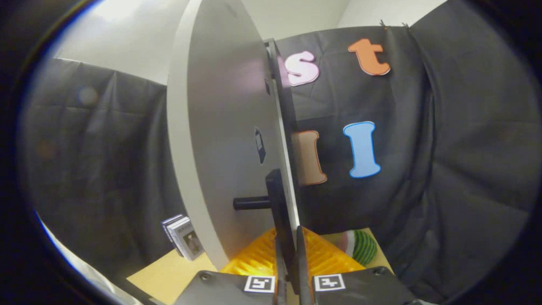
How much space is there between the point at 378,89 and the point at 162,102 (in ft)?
4.689

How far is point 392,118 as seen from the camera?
700mm

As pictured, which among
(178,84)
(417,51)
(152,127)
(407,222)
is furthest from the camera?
(152,127)

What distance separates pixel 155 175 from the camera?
3.122ft

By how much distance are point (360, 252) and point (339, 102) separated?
792 millimetres

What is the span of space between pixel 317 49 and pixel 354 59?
0.704 ft

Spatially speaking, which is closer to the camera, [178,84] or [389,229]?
[178,84]

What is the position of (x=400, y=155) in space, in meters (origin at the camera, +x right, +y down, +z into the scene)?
(0.632, 0.014, 0.703)

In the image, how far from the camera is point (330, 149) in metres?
0.848

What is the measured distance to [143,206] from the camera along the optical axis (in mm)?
798

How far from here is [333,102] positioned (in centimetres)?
81.4

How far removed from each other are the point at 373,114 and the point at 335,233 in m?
0.781

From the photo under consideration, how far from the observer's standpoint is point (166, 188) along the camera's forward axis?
99.4cm

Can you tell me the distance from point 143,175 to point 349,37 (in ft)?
4.909

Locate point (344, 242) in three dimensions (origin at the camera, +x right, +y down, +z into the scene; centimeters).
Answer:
(30.2, 43.9, 61.0)

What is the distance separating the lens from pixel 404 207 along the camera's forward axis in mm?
737

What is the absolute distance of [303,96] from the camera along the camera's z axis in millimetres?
873

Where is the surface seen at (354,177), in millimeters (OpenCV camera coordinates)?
(420, 144, 817)

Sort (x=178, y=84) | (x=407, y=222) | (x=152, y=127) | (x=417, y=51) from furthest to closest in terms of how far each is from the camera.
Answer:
(x=152, y=127), (x=407, y=222), (x=417, y=51), (x=178, y=84)

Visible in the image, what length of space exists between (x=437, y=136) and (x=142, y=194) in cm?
164.9

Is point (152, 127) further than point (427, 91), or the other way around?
point (152, 127)

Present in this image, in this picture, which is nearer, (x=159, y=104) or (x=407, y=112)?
(x=407, y=112)

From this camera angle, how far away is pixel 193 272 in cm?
60.1
